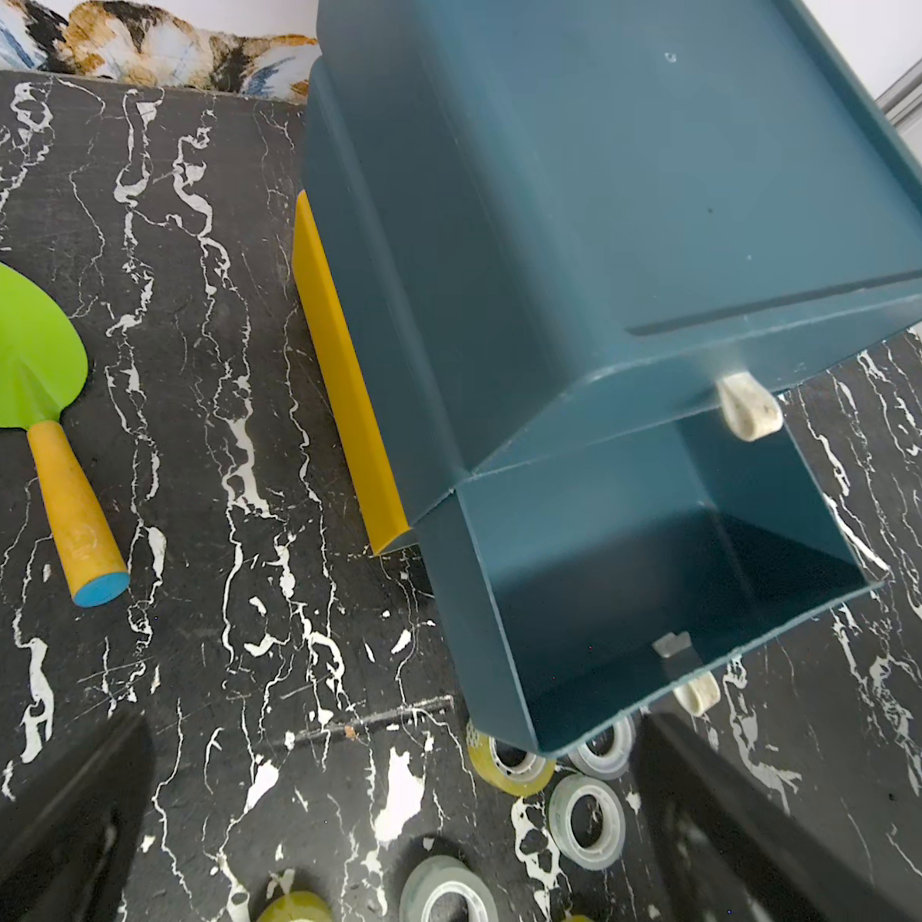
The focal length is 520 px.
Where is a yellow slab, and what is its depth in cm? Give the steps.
Position in the image: (346, 383)
Endpoints: (296, 208), (392, 545)
Size in the image = √((392 - 296)² + (545 - 208)²) = 350 px
Real size ≈ 19.9 cm
Distance from the camera = focal length · real size / size in the image = 520 · 19.9 / 350 = 29.6 cm
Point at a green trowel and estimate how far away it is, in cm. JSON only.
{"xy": [11, 344], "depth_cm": 29.9}
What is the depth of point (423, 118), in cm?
16.1
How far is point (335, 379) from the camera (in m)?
0.308
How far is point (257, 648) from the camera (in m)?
0.285
